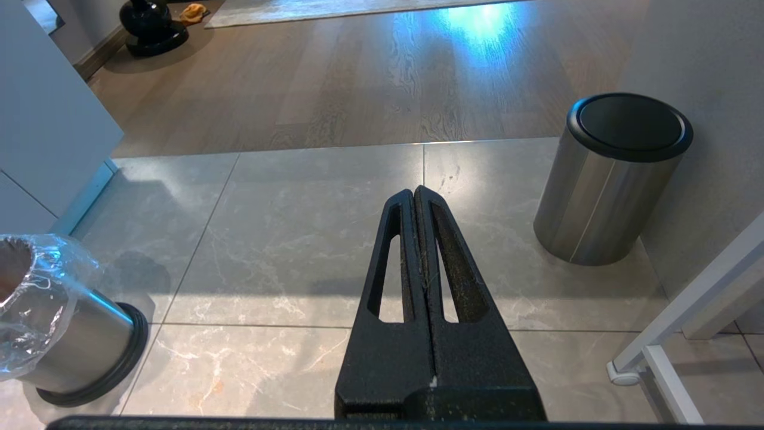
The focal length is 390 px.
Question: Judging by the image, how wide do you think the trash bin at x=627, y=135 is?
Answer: 20.4 centimetres

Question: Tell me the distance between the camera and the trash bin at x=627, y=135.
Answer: 66.5 centimetres

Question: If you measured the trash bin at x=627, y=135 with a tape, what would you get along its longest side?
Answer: 35.1 centimetres

